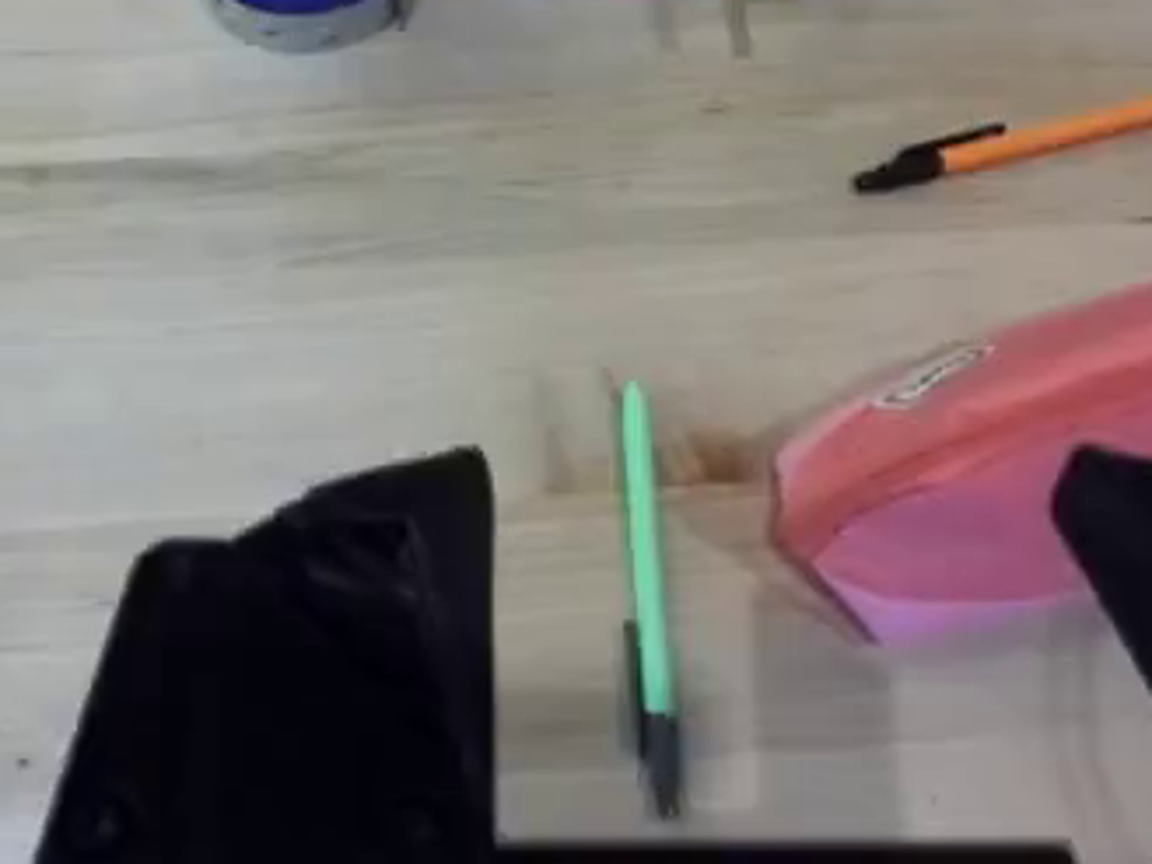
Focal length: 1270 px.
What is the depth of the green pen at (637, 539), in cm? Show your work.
Real size ~ 14.4 cm
Opposite edges: (624, 386), (663, 815)
Size in the image = sqrt((663 - 624)**2 + (815 - 386)**2) = 431 px
Depth = focal length * real size / size in the image = 1270 * 14.4 / 431 = 42.4 cm
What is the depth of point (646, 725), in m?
0.420
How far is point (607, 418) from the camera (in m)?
0.456
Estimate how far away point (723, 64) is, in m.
0.498
